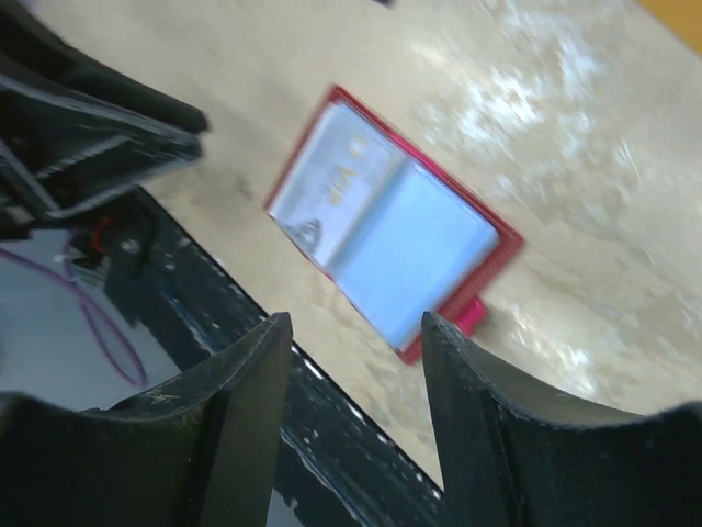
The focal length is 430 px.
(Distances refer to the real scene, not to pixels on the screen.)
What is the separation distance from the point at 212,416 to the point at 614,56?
0.227m

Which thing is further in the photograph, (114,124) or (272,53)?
(272,53)

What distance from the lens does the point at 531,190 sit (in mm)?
223

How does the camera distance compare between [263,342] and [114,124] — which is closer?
[263,342]

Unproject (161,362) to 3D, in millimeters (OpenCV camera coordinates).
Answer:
(-188, 88, 408)

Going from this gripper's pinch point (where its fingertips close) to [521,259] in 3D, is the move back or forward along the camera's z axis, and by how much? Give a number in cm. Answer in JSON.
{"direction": "forward", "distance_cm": 8.0}

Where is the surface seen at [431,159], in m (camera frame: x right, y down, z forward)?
(0.042, -0.064, 0.250)

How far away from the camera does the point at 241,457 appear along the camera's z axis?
8.8 cm

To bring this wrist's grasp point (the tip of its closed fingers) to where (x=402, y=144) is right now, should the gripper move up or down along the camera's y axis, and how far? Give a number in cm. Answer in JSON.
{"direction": "up", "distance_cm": 9.2}

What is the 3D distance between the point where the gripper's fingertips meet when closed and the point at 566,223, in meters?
0.131

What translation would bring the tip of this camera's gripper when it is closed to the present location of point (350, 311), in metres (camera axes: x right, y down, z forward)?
(-0.005, 0.010, 0.144)

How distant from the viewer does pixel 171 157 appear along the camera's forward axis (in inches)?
8.98

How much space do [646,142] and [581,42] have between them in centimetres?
5.7

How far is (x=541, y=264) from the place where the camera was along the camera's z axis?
224 millimetres

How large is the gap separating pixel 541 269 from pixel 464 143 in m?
0.080

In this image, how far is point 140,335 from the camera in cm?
42.3

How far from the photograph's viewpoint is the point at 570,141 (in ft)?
0.691

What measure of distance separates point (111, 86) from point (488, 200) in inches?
8.34

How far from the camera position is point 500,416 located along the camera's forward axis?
0.224 ft

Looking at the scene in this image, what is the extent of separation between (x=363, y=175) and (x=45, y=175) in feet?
0.554

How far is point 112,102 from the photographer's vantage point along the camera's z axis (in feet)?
0.758

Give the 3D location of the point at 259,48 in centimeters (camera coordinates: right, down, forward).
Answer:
(-7.3, -16.1, 31.3)

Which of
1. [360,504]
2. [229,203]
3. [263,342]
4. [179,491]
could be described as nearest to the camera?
[179,491]

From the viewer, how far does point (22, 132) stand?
0.669 ft

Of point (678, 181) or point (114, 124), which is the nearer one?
point (678, 181)

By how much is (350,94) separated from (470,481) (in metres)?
0.245

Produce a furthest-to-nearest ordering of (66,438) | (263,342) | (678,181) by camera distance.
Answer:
(678,181) → (263,342) → (66,438)
